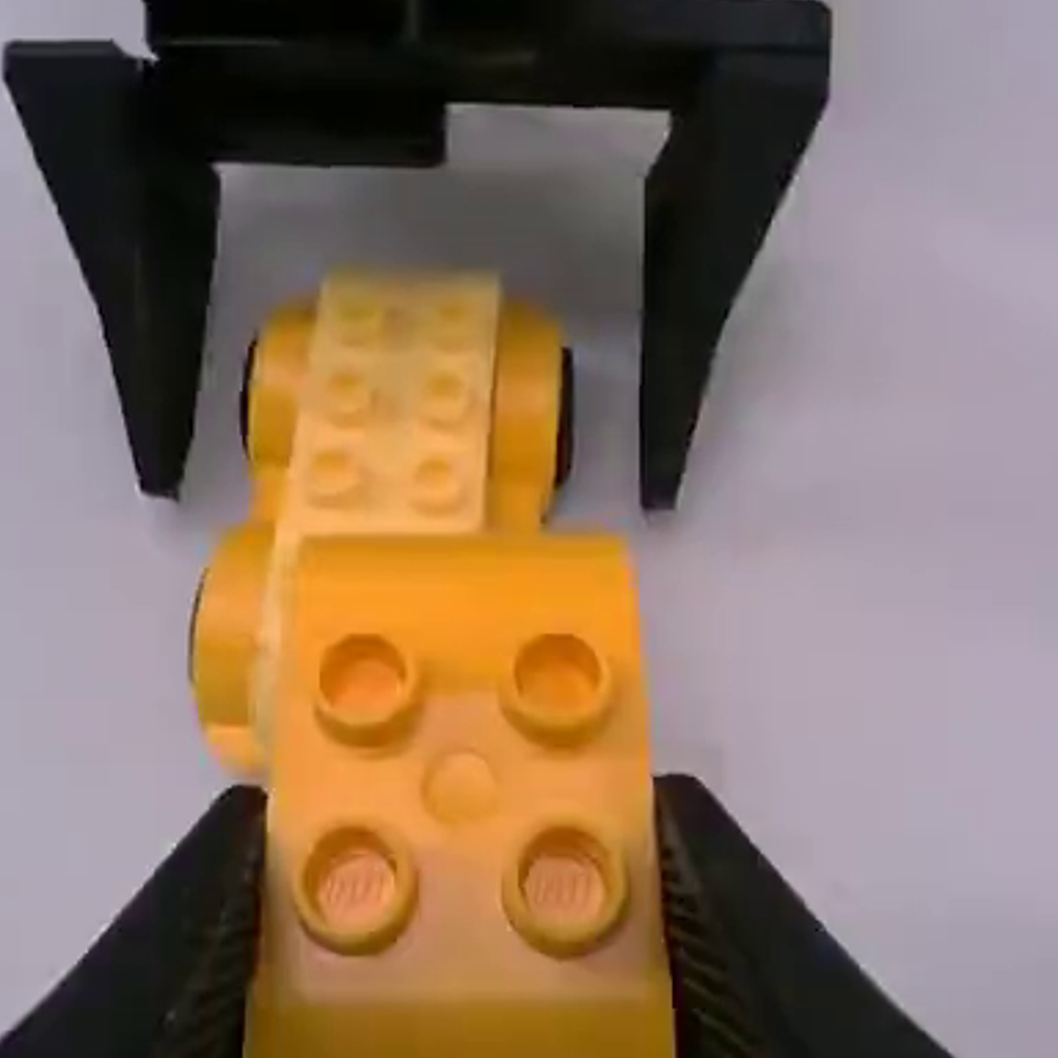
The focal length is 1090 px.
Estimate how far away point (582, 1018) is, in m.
0.080
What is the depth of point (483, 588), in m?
0.099
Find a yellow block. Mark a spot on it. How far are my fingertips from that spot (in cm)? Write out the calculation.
Where the fingertips would meet: at (474, 844), depth ≈ 9.5 cm
Yellow block: at (458, 916), depth ≈ 8.3 cm
Ahead = object depth - fingertip depth = 8.3 - 9.5 = -1.2 cm
Right of the fingertips ≈ -0.1 cm
Down from the fingertips ≈ 0.1 cm
Total distance = sqrt(ahead^2 + right^2 + down^2) = sqrt((-1.2)^2 + (-0.1)^2 + 0.1^2) = 1.2 cm
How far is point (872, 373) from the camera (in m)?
0.230
